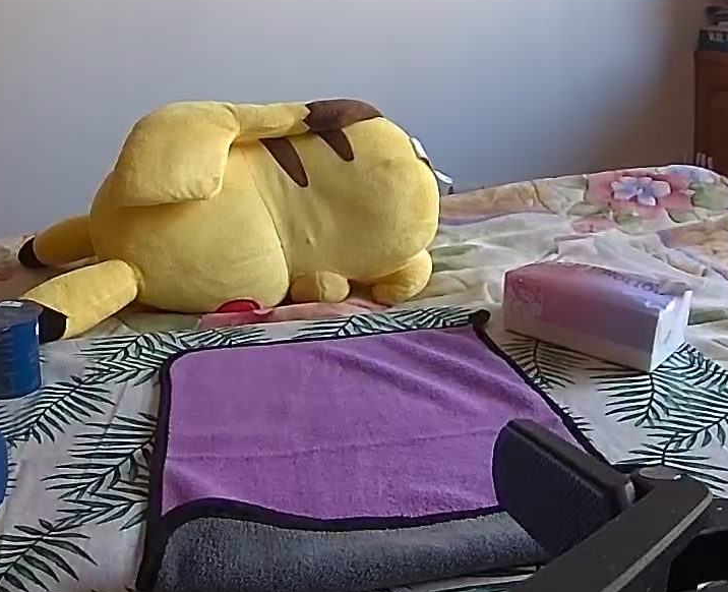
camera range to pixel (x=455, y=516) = 42 centimeters
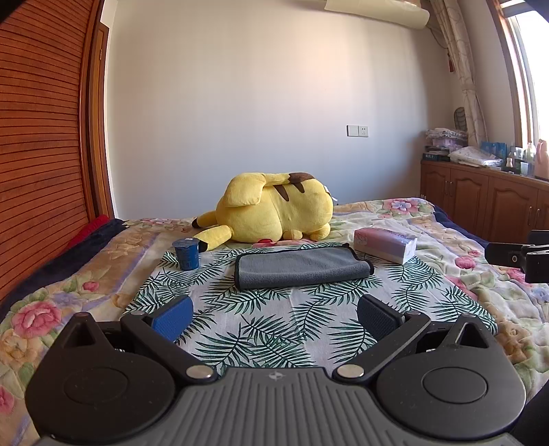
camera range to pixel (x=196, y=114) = 162 centimeters
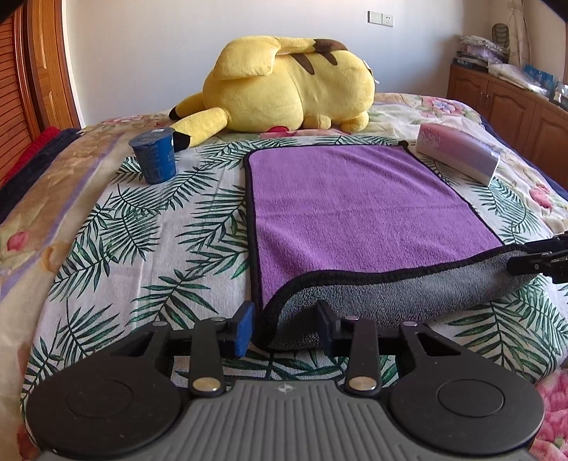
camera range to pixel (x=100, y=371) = 6 centimeters
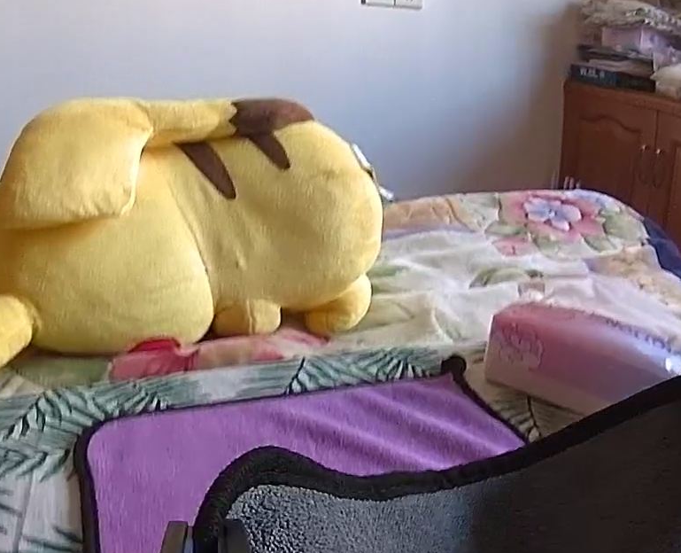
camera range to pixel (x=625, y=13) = 163 centimeters
